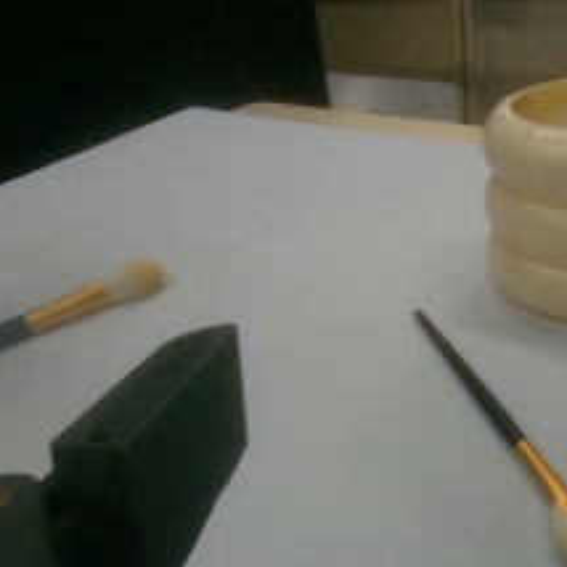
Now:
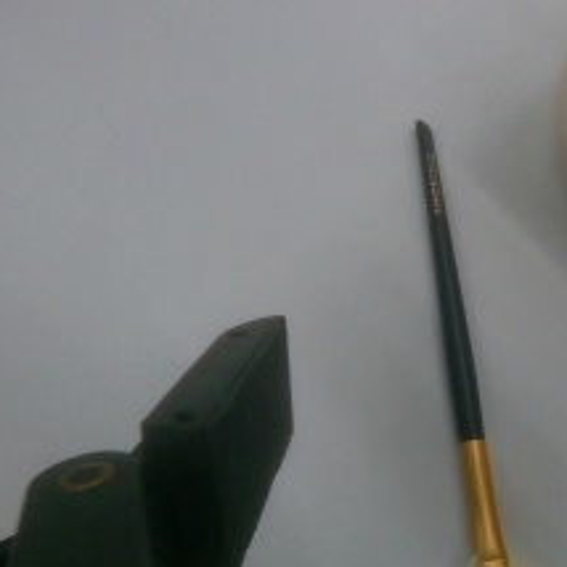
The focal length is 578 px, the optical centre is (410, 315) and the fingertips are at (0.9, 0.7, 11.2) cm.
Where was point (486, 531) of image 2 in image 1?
[553, 486]
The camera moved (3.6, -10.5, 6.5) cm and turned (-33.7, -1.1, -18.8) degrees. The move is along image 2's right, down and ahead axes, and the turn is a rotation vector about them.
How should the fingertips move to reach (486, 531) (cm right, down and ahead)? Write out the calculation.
Same point in image 1: (553, 486)
Lens distortion: small
Without the rotation = (553, 486) rotated by (33.7, 1.1, 18.8) degrees = (556, 182)
Shift in y = 182 − 531 = -349 px
Pixels from centre = 182 − 315 = -133 px
Depth = (focal length × move down − pixels from centre × move ahead) ÷ shift = (578 × (-10.5) − (-133) × 6.5) ÷ (-349) = (-6069 − (-864.5)) ÷ (-349) = -5204.5 ÷ (-349) = 14.9 cm
Right of the camera = (x − centre x) × depth ÷ focal length = (486 − 410) × 14.9 ÷ 578 = 2.0 cm
Down from the camera = (y − centre y) × depth ÷ focal length = (531 − 315) × 14.9 ÷ 578 = 5.6 cm
From the fingertips = (right, down, depth) − fingertips = (2.0, 5.6, 14.9) − (0.9, 0.7, 11.2) = (1.1, 4.9, 3.7) cm
Between the fingers? no
